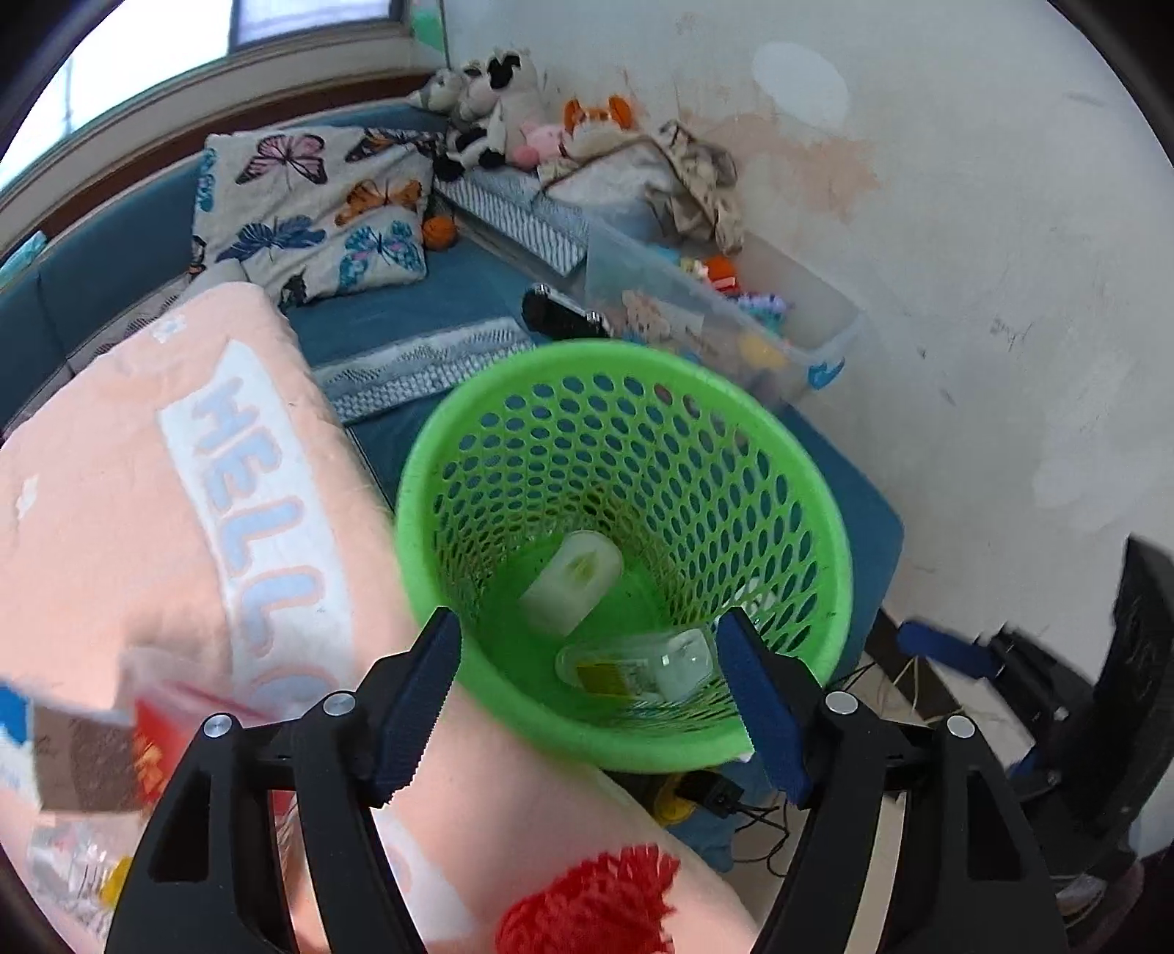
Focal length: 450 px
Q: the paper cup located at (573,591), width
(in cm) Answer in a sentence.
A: The paper cup located at (573,591) is approximately 6.2 cm in width.
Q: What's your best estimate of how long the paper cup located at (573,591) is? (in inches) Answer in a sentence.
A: Based on the photo, the length of the paper cup located at (573,591) is estimated at 4.3 in.
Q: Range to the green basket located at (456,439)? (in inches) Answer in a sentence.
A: Seen from the camera, the green basket located at (456,439) lies at a depth of 10.0 in.
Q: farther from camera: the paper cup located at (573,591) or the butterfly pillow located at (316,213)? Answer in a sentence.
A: Looking at the paper cup located at (573,591) and the butterfly pillow located at (316,213), the one further back is the butterfly pillow.
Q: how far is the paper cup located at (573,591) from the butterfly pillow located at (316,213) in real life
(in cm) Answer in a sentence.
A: The distance from the butterfly pillow located at (316,213) to the paper cup located at (573,591) is 93.4 cm.
